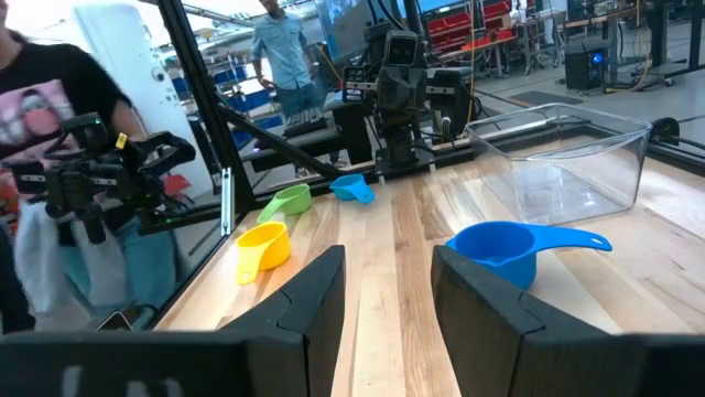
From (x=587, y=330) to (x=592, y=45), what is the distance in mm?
4591

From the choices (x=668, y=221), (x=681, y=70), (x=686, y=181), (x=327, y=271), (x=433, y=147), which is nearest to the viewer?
(x=327, y=271)

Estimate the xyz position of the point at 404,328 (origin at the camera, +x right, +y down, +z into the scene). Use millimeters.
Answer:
(43, 117, 331)

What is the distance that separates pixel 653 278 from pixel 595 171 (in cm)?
13.3

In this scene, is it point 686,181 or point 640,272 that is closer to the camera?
point 640,272

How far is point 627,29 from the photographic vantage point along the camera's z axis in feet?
12.086

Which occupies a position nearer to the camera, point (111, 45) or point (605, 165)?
point (605, 165)

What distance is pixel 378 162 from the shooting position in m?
0.767

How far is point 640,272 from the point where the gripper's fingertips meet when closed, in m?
0.324

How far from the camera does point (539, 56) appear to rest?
403.1 centimetres

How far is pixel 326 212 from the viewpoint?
649mm

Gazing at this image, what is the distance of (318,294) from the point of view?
0.238 ft

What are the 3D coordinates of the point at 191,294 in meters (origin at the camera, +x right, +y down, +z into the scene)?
(-0.227, 0.127, 0.483)

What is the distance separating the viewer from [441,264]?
0.095 metres

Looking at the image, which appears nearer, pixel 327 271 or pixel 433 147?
pixel 327 271

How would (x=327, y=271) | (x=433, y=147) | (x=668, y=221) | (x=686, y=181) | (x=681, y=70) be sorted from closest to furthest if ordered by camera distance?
(x=327, y=271)
(x=668, y=221)
(x=686, y=181)
(x=433, y=147)
(x=681, y=70)

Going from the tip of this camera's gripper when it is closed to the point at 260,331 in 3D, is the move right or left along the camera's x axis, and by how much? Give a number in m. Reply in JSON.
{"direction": "left", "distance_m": 0.026}

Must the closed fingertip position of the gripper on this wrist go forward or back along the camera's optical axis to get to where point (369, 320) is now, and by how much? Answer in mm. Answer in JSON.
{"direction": "forward", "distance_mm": 243}

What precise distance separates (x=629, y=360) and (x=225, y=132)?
76.3 cm

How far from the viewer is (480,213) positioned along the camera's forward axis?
499mm

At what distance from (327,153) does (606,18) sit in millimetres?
4143

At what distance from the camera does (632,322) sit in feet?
0.901

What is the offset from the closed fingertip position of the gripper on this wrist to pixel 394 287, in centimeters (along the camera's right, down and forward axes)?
(2.9, 7.6, 28.2)

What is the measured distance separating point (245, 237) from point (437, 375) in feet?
1.192

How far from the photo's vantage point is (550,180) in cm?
40.3

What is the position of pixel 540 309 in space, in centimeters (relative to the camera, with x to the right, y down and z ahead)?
(3.4, 2.0, 6.7)
